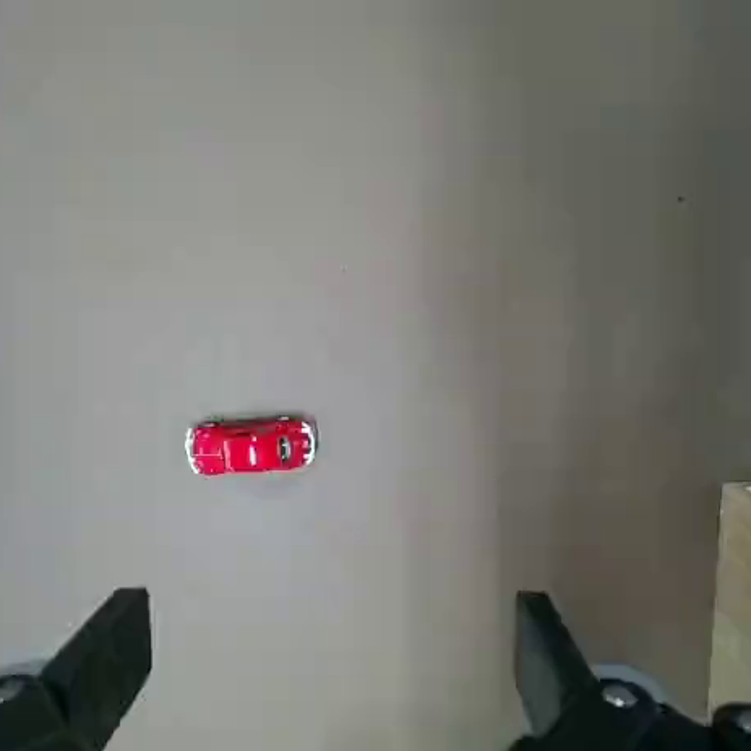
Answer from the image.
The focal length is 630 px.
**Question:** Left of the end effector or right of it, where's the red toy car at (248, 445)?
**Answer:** Left

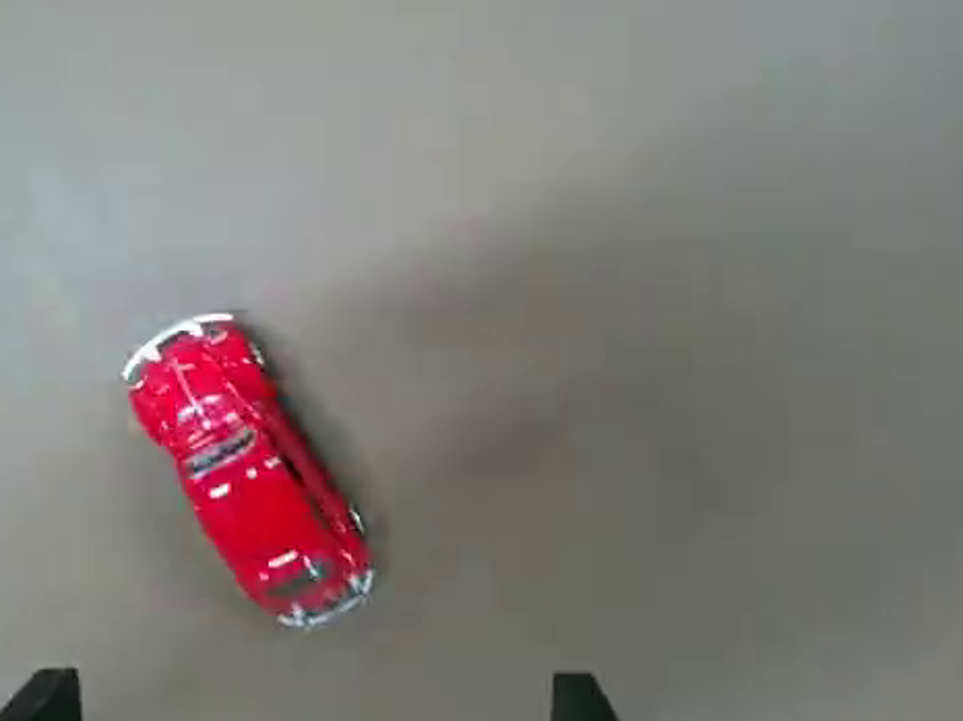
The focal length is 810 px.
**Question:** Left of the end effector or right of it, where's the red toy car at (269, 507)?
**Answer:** Left

